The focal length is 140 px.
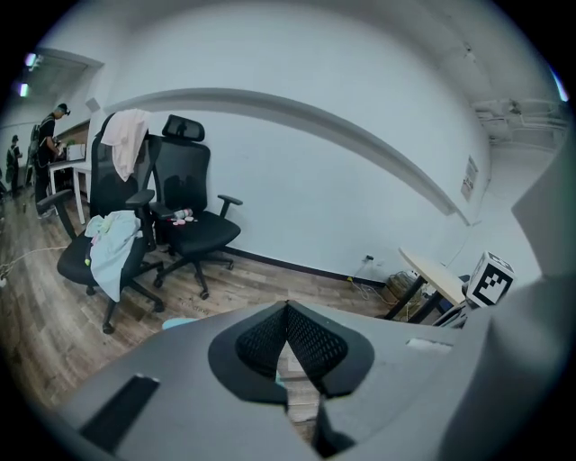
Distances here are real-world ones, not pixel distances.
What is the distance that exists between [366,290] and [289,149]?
183.7cm

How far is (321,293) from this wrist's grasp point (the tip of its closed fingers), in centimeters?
135.7

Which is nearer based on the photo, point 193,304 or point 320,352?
point 320,352

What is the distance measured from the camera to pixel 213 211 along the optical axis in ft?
4.085

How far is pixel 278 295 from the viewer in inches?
44.27

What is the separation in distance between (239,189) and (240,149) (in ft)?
1.169

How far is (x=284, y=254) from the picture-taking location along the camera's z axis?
1446mm

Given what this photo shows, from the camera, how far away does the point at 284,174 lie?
43.76 inches

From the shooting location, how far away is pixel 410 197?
3.814 ft

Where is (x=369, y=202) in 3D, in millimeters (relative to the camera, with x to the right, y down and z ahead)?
(813, -300, 1201)

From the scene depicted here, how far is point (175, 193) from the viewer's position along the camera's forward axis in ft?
2.713

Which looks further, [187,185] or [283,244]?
[283,244]

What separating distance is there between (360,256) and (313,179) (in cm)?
102.5

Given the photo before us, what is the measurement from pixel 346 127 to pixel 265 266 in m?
1.529

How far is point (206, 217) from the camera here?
1.043m

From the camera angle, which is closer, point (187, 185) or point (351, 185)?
point (187, 185)

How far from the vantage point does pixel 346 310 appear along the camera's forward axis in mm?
1164

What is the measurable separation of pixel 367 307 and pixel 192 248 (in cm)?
171.0

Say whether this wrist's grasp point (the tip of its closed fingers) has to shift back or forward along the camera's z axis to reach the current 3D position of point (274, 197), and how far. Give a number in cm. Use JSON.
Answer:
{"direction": "forward", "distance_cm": 108.8}

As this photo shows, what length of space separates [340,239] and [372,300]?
0.881 m

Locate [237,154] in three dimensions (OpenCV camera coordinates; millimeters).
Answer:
(-428, -675, 1038)

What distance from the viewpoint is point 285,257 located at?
4.794 feet

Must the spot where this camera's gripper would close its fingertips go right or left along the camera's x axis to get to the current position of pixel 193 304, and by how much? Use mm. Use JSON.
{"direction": "left", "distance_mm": 669}

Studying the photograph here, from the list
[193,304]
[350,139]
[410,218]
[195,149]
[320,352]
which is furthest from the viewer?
[410,218]

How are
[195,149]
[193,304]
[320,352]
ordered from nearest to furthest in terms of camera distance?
[320,352]
[193,304]
[195,149]

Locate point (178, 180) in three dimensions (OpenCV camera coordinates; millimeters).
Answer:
(-815, -393, 828)

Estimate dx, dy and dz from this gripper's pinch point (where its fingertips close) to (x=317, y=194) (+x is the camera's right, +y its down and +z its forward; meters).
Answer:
(0.266, -0.400, 1.070)
